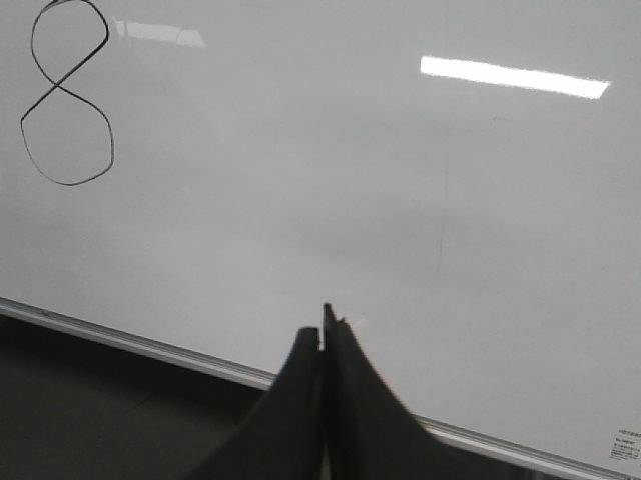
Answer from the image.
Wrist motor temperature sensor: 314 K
camera to the small printed label @ (623,440) distance pls
(in mm) Answer in a sentence.
Answer: The distance from the camera to the small printed label @ (623,440) comes out to 393 mm.
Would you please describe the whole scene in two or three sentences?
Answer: A large whiteboard with a metallic lower edge fills most of the view, with a thin black figure-eight at its upper left and a small printed label near its lower right corner. Bright light reflects off the upper part of the board. Dark, pointed gripper parts reach in from the bottom, and the area below the board is dark.
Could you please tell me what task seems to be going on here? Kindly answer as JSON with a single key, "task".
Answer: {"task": "drawing on or wiping a whiteboard"}
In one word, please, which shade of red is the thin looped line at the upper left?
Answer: Black
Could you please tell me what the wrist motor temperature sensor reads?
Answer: The wrist motor temperature sensor reads 314 K.
